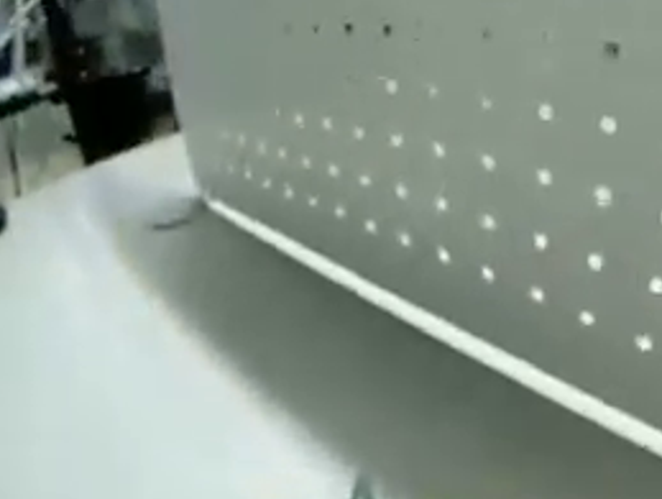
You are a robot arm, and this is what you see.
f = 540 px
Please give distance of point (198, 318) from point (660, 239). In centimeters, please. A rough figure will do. 25
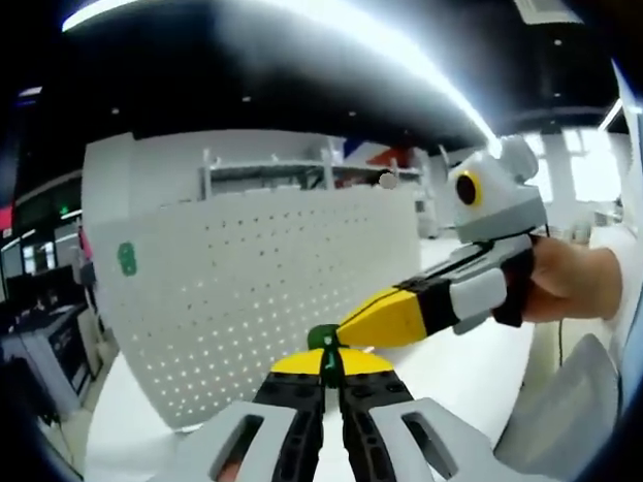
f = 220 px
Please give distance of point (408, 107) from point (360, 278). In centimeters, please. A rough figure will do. 339
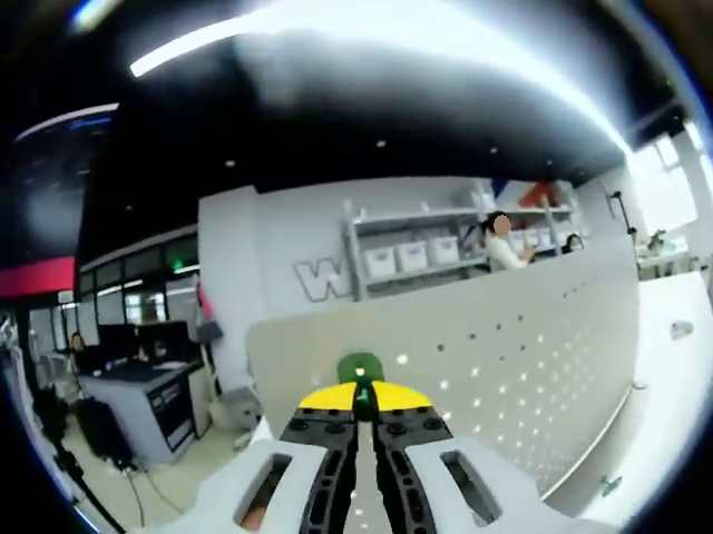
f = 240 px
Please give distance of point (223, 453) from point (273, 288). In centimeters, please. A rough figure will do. 187
